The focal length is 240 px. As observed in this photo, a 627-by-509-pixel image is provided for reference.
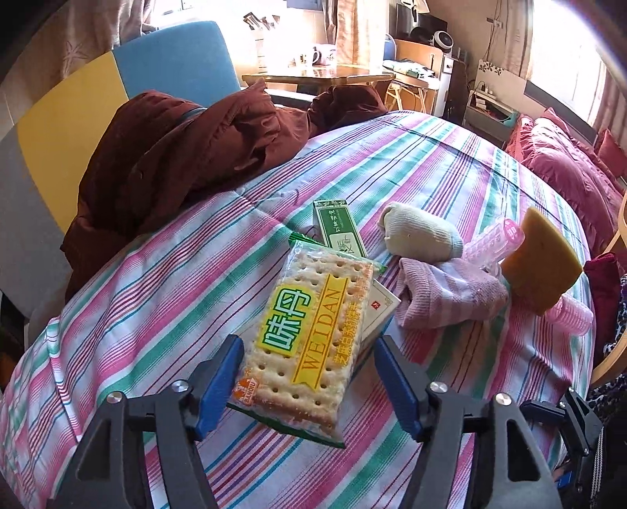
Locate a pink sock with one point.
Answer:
(447,298)

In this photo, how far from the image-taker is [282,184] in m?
0.28

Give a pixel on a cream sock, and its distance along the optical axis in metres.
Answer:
(419, 235), 0.179 metres

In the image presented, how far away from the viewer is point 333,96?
15.50 inches

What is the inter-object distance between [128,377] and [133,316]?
0.198 feet

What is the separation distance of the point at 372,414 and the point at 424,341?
6.8cm

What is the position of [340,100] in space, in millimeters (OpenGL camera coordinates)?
(66, 352, -393)

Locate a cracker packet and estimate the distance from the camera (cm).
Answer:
(306,345), 10.3 cm

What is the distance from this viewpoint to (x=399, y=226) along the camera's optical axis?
0.19 metres

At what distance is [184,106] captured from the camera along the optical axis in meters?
0.21

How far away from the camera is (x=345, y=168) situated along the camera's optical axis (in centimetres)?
29.7

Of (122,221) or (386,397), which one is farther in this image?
(122,221)

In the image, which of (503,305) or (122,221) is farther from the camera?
(122,221)

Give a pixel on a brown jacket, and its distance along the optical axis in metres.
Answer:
(188, 157), 0.194 metres

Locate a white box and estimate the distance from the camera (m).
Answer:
(382, 309), 0.133 m

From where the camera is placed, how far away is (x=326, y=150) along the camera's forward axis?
0.33m

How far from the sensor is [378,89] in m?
0.87

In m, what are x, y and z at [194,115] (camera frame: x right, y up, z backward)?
(-0.133, 0.185, -0.214)

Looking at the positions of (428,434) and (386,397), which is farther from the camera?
(386,397)

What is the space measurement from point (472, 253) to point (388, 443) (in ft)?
0.55

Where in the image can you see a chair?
[78,118]

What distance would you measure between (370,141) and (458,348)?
0.34 metres

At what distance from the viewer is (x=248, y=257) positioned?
0.22m
